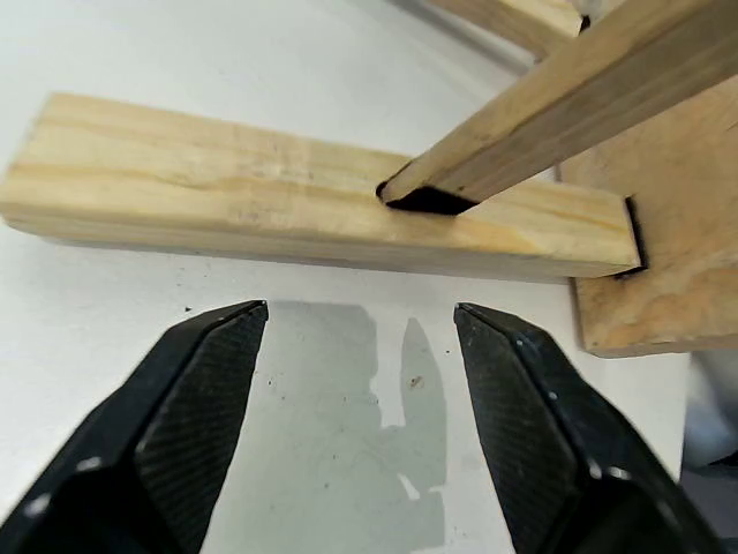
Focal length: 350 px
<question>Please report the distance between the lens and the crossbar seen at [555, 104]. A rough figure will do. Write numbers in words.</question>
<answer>Seven centimetres</answer>
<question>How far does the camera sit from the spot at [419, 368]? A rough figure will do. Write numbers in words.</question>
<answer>Fourteen centimetres</answer>
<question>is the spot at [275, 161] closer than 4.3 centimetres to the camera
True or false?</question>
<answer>False</answer>
